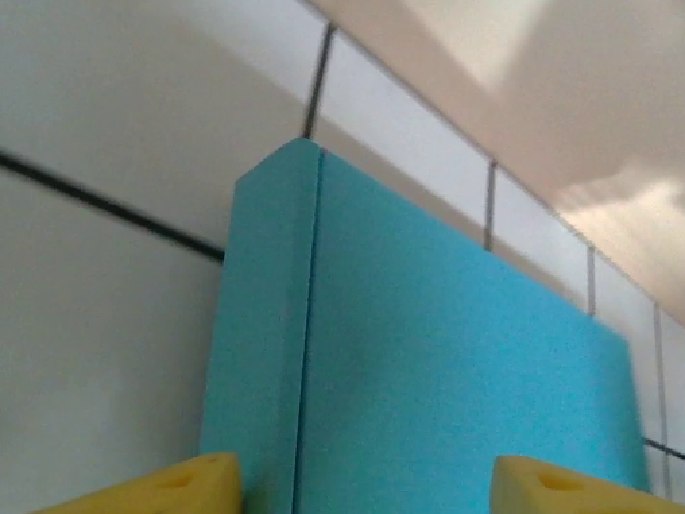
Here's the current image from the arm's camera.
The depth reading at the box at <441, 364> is 13.0 centimeters.
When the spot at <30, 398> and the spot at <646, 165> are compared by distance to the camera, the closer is the spot at <30, 398>.
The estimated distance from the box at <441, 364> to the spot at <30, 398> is 9.0 centimeters.
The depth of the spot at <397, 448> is 11.1 centimeters.
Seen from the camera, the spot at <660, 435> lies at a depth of 31.8 centimeters.
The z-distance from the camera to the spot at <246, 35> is 16.3 centimeters.
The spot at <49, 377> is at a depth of 10.9 centimeters.
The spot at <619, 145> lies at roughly 22.5 centimeters from the camera.
